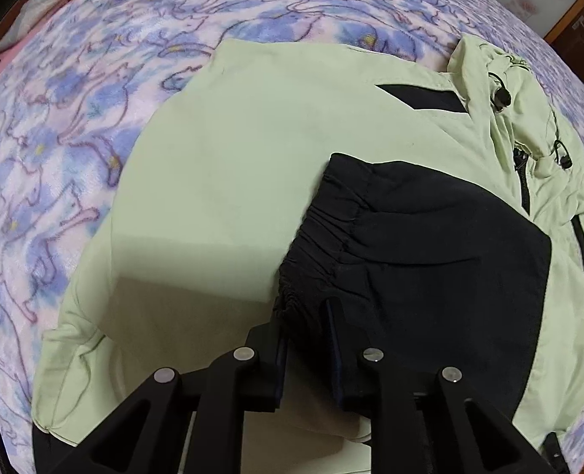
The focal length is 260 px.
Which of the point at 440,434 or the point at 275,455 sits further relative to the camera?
the point at 275,455

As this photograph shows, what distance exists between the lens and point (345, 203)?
0.12 meters

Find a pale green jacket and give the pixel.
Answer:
(235, 156)

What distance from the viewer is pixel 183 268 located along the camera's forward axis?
10.9cm

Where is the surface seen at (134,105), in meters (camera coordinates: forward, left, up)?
(0.157, 0.125, 0.104)

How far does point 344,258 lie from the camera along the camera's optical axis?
0.383 feet

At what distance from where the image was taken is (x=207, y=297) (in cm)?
10.8

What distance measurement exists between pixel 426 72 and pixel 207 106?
6.94 inches

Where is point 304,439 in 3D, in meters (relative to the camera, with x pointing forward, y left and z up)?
(0.098, -0.005, -0.098)

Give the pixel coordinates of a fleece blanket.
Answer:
(70,123)

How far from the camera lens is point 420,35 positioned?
0.619 feet

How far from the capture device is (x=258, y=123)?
13.6cm

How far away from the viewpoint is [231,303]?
0.356ft

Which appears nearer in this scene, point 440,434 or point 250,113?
point 440,434

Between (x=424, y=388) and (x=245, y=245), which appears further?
(x=245, y=245)

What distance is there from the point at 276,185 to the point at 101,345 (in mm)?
138

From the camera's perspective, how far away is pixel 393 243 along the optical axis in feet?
0.39

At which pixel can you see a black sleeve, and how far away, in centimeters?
(429, 240), 11.9 centimeters

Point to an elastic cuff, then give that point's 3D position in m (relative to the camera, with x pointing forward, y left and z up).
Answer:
[315,249], at (0.117, -0.011, -0.006)

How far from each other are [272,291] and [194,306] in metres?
0.04

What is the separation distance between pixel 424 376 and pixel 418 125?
0.491ft
